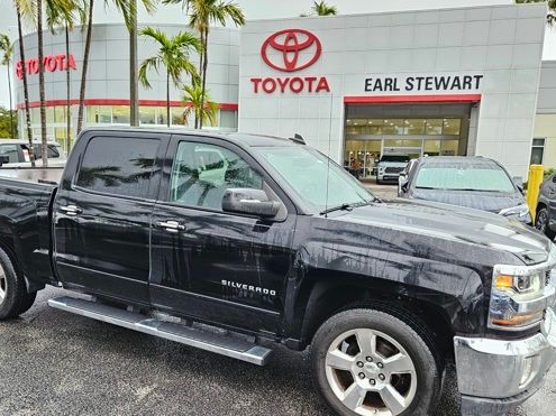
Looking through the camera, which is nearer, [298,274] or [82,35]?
[298,274]

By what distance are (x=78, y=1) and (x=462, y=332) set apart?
43.9 ft

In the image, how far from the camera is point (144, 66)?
1652 centimetres

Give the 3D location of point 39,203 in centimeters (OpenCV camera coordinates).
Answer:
(-219, -4, 412)

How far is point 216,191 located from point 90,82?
28.2 metres

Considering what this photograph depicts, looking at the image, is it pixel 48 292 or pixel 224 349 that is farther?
pixel 48 292

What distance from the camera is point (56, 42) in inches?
1140

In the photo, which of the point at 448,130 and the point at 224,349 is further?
the point at 448,130

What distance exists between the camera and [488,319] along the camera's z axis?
8.70ft

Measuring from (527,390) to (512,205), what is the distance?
486cm

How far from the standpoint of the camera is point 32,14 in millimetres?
9979

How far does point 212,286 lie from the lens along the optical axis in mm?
3386

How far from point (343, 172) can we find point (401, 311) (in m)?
1.87

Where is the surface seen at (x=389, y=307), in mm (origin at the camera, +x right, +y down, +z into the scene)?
(702, 635, 2940)

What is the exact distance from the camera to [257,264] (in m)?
3.20

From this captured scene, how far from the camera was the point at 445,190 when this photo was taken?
766cm

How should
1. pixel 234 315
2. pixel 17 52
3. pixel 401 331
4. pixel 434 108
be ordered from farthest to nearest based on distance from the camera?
1. pixel 17 52
2. pixel 434 108
3. pixel 234 315
4. pixel 401 331

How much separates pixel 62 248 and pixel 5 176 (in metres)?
1.20

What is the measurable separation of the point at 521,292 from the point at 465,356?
48 cm

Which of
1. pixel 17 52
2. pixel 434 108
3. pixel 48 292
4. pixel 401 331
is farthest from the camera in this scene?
pixel 17 52

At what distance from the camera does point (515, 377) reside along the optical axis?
2.63 m

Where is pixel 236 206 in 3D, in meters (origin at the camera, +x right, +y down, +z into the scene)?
(-0.28, -0.01, 3.08)

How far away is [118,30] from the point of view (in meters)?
27.5
